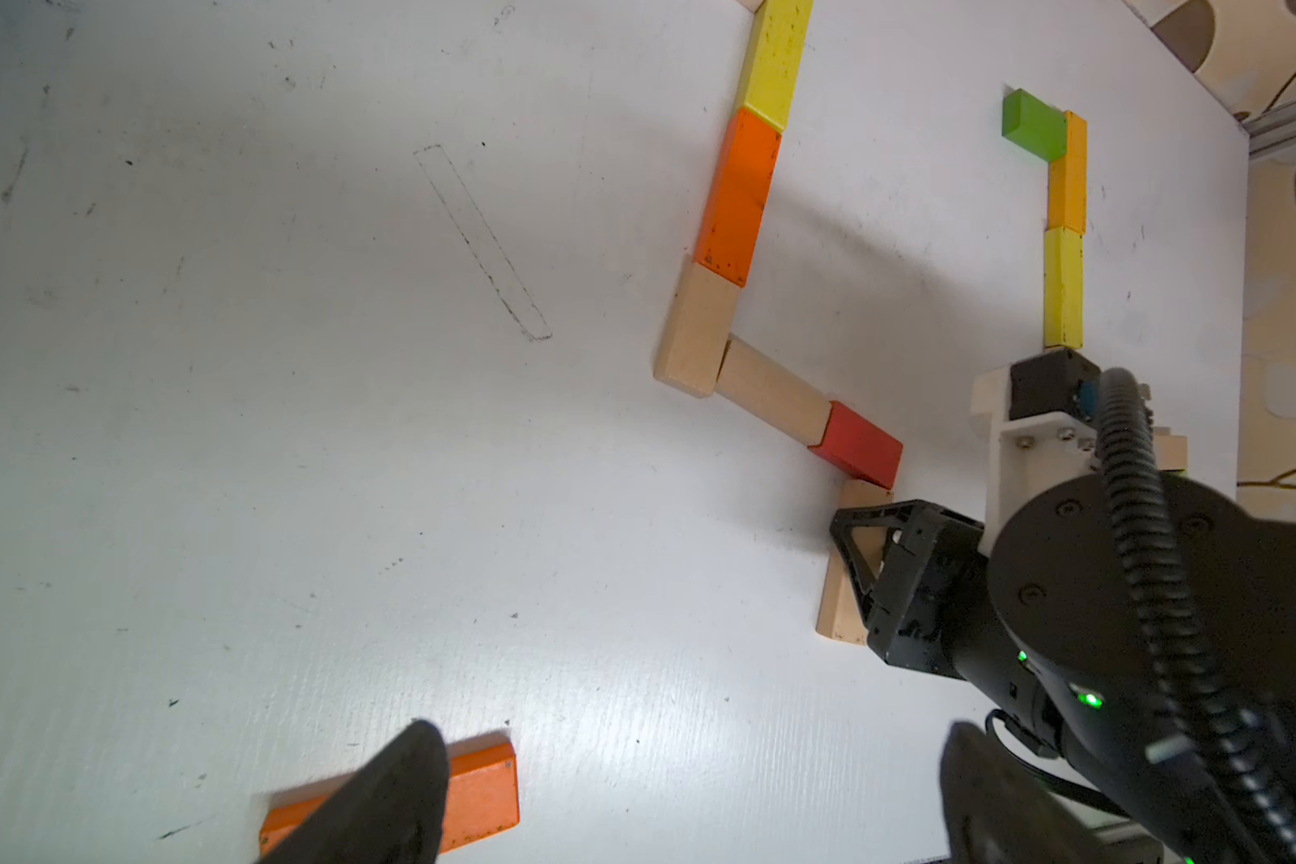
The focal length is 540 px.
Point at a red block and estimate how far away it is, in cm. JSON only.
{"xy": [856, 448], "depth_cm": 31.9}
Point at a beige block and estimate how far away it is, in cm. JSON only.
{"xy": [754, 383], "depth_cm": 29.0}
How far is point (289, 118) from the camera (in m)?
0.211
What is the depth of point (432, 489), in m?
0.230
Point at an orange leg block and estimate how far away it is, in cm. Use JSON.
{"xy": [737, 194], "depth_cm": 28.9}
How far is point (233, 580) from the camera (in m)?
0.199
